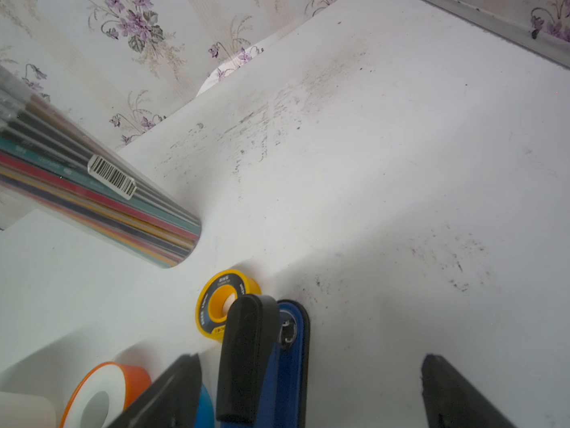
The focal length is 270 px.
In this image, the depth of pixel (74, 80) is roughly 49.7cm.
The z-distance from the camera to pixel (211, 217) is 32.1cm.
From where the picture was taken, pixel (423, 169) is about 22.6cm away.
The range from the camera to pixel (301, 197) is 27.3cm.
